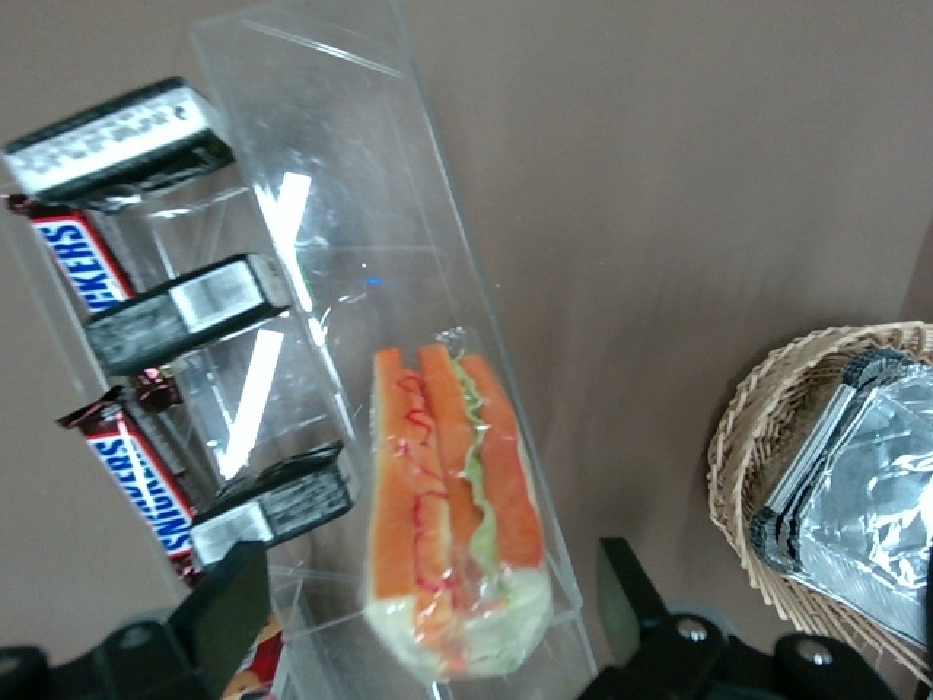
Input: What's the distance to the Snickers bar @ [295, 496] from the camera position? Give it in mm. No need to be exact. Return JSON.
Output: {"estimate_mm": 246}
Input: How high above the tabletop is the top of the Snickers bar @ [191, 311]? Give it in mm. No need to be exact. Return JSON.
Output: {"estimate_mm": 143}
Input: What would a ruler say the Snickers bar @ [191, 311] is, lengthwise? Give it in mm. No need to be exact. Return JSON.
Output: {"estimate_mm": 79}
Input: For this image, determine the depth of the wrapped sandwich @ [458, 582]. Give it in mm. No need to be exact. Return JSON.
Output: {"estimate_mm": 144}
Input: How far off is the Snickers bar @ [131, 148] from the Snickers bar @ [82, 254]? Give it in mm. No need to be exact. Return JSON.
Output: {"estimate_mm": 122}
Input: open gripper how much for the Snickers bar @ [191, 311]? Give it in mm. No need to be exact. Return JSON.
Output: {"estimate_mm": 28}
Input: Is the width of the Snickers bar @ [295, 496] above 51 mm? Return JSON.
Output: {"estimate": false}
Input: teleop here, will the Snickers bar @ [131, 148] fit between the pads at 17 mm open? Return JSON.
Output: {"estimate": false}
